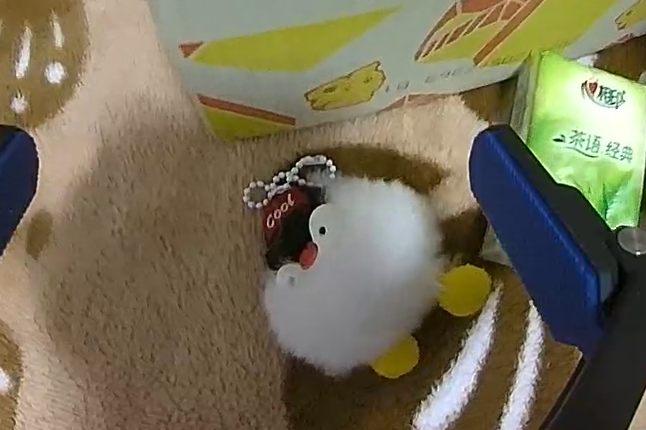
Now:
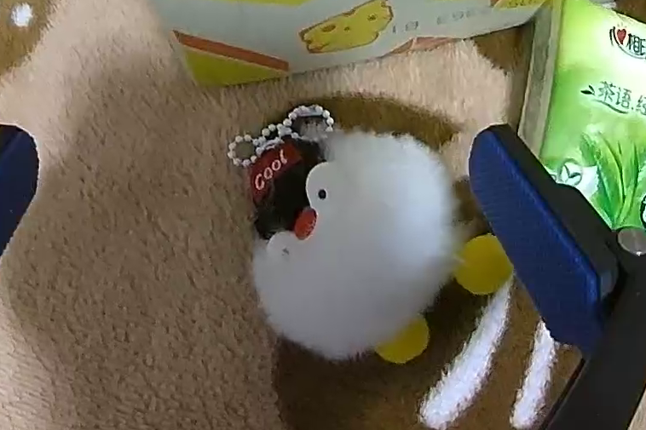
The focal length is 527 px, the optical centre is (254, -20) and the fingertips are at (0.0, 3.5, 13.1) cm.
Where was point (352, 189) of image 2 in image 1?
[348, 227]
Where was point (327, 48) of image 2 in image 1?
[329, 106]
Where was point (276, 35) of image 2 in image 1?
[284, 96]
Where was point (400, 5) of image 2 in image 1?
[391, 69]
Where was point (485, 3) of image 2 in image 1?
[469, 64]
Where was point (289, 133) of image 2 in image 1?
[296, 179]
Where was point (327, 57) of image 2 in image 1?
[330, 113]
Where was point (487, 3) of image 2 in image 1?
[470, 64]
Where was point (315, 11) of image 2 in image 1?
[317, 76]
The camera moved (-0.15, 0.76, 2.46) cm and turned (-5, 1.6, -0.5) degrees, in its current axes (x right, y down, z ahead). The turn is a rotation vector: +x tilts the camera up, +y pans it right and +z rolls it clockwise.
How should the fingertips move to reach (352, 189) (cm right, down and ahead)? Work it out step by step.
In image 1: (348, 227)
Lens distortion: too large to triangulate
Depth by eye ≈ 11.9 cm
Right of the camera ≈ 2.4 cm
Down from the camera ≈ 5.1 cm
Offset = (right, down, depth) − fingertips = (2.4, 5.1, 11.9) − (0.0, 3.5, 13.1) = (2.4, 1.6, -1.2) cm
Between the fingers? maybe
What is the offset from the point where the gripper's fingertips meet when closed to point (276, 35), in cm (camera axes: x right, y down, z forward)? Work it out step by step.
In image 1: (284, 96)
Lens distortion: too large to triangulate
Depth by eye ≈ 14.7 cm
Right of the camera = (x − centre x) × depth / focal length = (276 − 254) × 14.7 / 527 = 0.6 cm
Down from the camera = (y − centre y) × depth / focal length = (35 − (-20)) × 14.7 / 527 = 1.5 cm
Offset = (right, down, depth) − fingertips = (0.6, 1.5, 14.7) − (0.0, 3.5, 13.1) = (0.6, -2.0, 1.6) cm
Between the fingers? no
